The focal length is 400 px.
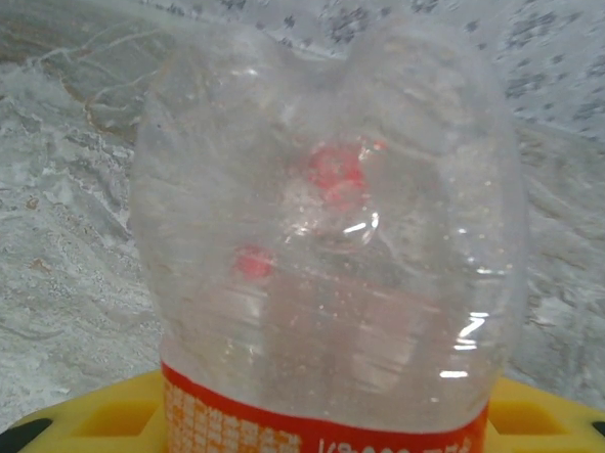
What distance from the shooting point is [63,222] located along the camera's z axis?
30.0 cm

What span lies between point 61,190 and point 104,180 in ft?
0.101

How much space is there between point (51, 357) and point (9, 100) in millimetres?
200

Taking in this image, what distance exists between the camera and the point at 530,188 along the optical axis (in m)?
0.468

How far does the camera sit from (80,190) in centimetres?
31.1

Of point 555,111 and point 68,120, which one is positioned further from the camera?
point 555,111

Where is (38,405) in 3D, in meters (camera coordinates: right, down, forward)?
(-0.171, 0.116, 0.260)

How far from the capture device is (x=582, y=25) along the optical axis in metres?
0.391

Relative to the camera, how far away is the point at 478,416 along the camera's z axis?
6.2 centimetres

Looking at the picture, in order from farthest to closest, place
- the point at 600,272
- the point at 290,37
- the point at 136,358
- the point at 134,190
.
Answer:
the point at 600,272 > the point at 290,37 > the point at 134,190 > the point at 136,358

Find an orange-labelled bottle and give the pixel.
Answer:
(329, 240)

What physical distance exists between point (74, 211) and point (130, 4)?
0.699ft

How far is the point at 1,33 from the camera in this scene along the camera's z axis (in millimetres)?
331

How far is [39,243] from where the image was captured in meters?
0.290

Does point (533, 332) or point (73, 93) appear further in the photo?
point (533, 332)

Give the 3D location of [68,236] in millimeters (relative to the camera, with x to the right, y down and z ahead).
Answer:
(-172, 8, 298)

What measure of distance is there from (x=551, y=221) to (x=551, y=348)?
0.488 ft

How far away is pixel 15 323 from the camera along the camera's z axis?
271mm
